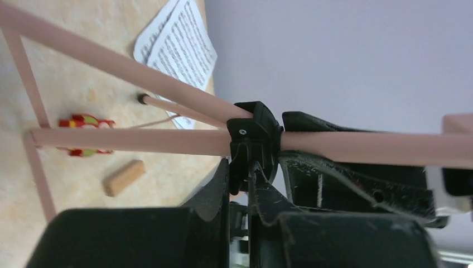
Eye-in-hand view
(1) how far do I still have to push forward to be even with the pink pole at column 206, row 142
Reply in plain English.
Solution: Depth-wise, along the approach, the pink pole at column 206, row 142 lies in front of the fingers by 26 mm.
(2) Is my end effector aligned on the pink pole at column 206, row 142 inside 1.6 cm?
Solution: no
